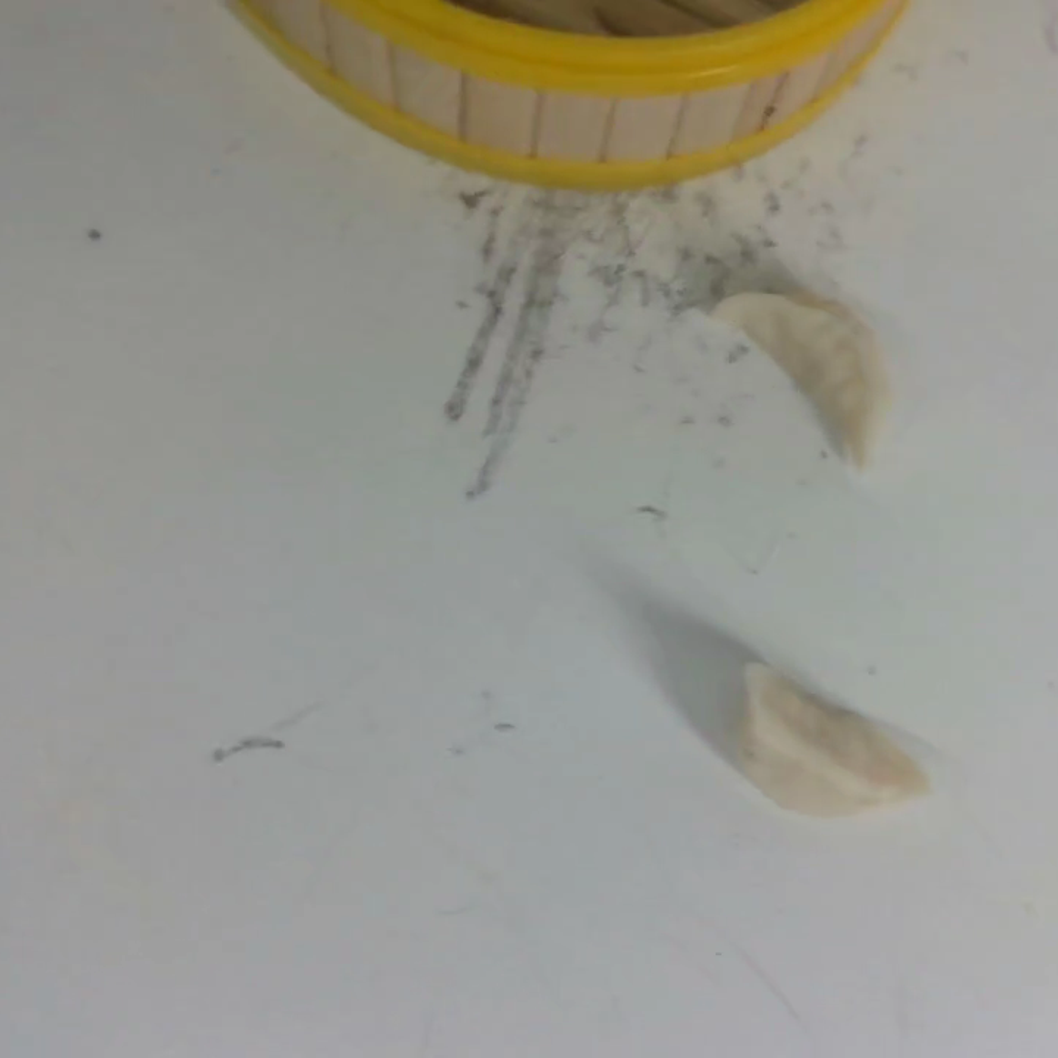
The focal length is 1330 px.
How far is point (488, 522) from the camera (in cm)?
35.9
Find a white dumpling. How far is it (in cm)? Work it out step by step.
Pixel: (808, 332)
Opposite edges: (764, 293), (884, 420)
Size in pixels = sqrt((884 - 764)^2 + (420 - 293)^2) = 175 px
True size: about 4.8 cm
Depth = focal length * true size / size in pixels = 1330 * 4.8 / 175 = 36.5 cm
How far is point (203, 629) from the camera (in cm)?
34.1
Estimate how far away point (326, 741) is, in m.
0.342
